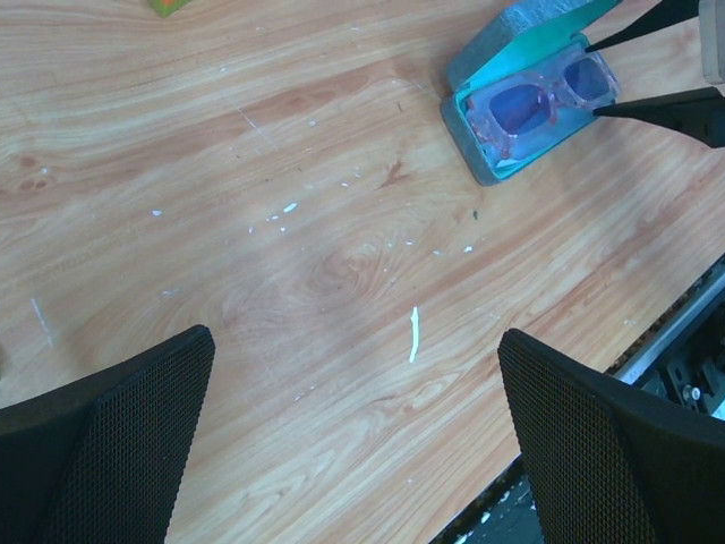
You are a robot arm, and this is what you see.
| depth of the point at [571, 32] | 373 millimetres. |
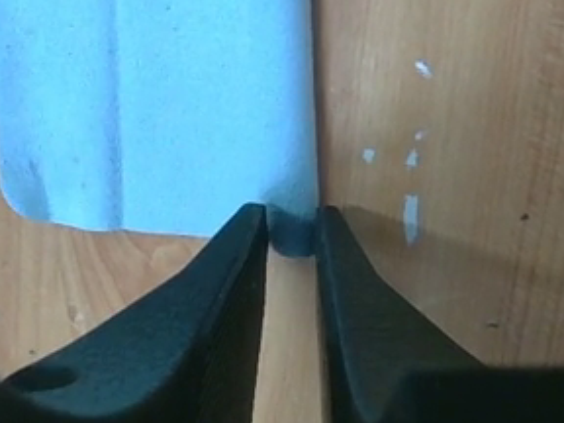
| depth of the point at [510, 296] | 146 millimetres. |
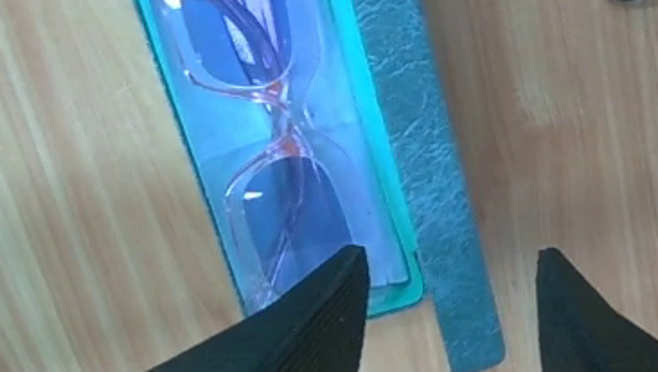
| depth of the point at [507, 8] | 270 millimetres. |
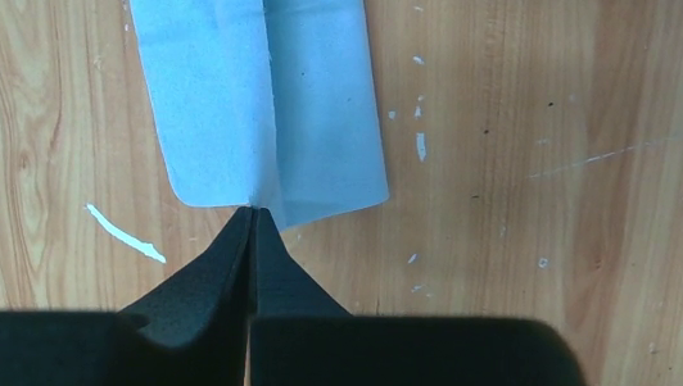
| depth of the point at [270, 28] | 159 millimetres. |
